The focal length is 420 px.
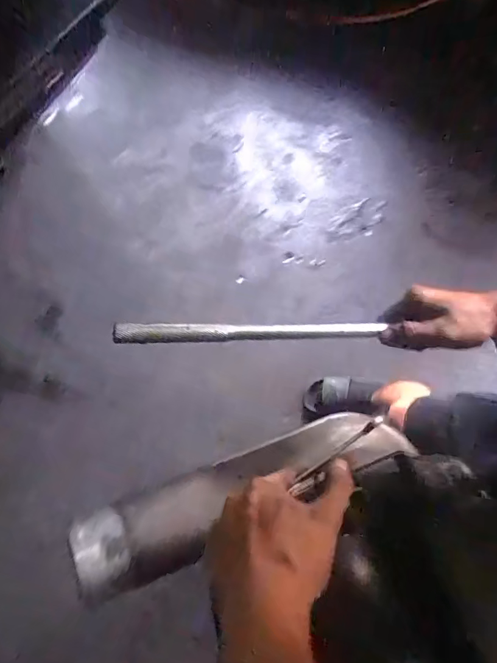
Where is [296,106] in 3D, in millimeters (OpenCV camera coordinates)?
(205, -965, 1806)

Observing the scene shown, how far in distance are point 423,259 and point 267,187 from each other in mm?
670

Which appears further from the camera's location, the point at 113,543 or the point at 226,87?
the point at 226,87

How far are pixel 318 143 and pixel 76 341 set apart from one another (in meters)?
1.229

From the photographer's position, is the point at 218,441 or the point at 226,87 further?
the point at 226,87

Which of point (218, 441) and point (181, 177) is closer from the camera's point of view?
point (218, 441)

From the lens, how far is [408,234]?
5.258 ft

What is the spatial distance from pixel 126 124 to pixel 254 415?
4.267ft

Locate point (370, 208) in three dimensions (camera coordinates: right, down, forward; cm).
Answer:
(46.7, -47.2, 161.2)

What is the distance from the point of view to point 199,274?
154.4 cm

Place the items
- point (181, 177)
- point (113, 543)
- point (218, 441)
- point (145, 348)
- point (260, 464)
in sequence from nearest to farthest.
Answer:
point (113, 543) < point (260, 464) < point (218, 441) < point (145, 348) < point (181, 177)

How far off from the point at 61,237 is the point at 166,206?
16.41 inches

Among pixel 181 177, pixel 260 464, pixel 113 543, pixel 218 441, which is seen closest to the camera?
pixel 113 543

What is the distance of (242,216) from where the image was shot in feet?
5.787

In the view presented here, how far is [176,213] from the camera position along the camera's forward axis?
1.706 m

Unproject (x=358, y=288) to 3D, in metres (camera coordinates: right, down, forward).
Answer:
(0.422, -0.165, 1.618)

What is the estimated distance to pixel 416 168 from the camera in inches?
65.16

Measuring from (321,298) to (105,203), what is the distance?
2.969 feet

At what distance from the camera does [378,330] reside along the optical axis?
0.417 m

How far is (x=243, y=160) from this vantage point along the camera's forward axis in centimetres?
173.0

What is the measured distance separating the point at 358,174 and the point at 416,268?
1.418ft

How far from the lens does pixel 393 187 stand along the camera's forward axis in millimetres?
1643

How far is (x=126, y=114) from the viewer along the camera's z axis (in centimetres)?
176.5
